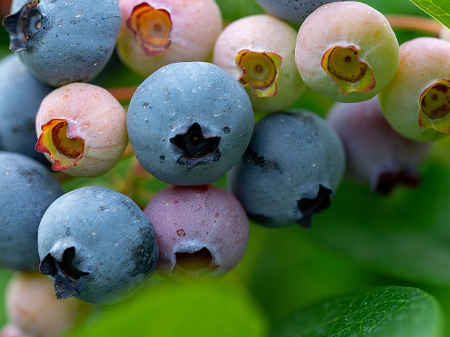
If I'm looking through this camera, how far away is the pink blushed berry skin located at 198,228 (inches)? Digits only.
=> 5
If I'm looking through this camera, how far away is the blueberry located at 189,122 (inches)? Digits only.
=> 4
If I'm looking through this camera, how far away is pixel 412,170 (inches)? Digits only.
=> 5
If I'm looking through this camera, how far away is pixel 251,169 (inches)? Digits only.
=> 5
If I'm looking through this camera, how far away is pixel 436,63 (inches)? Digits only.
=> 5
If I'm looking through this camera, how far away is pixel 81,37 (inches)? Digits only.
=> 5
